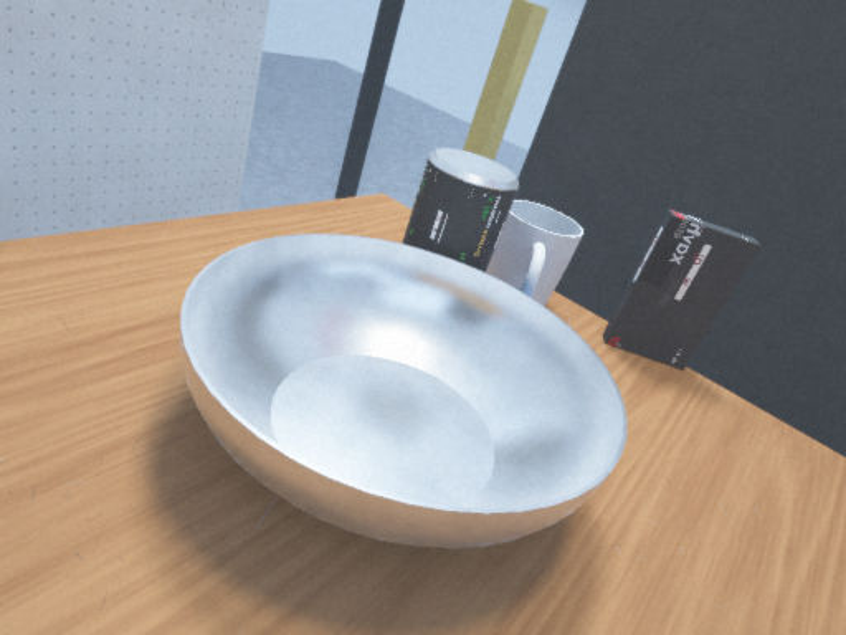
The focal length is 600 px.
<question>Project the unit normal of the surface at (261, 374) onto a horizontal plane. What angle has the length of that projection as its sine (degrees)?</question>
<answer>29 deg</answer>
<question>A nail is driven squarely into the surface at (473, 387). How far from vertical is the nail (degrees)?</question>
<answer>29 deg</answer>
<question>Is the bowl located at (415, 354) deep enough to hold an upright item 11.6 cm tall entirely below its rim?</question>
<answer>No</answer>
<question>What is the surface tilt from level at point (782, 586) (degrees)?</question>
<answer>0 deg</answer>
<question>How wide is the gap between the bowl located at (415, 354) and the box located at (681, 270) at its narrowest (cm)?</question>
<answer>14.4 cm</answer>
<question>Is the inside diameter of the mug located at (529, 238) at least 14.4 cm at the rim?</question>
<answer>No</answer>
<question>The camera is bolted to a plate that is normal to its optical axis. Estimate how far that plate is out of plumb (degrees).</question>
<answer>29 deg</answer>
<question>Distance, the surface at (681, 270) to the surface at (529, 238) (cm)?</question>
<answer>12.3 cm</answer>
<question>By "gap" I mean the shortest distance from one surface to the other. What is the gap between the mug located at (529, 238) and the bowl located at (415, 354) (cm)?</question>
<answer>6.5 cm</answer>
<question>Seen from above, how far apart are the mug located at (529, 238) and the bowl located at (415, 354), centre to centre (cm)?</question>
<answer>24.7 cm</answer>
